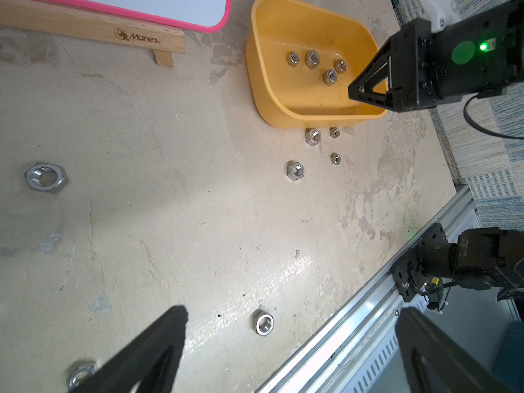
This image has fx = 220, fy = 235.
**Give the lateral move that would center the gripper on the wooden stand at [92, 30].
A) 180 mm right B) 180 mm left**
B

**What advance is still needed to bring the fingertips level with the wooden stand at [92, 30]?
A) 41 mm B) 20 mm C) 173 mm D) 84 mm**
C

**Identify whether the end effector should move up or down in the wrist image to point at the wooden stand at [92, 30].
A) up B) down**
A

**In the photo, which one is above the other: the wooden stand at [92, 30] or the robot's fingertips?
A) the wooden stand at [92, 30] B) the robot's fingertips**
A

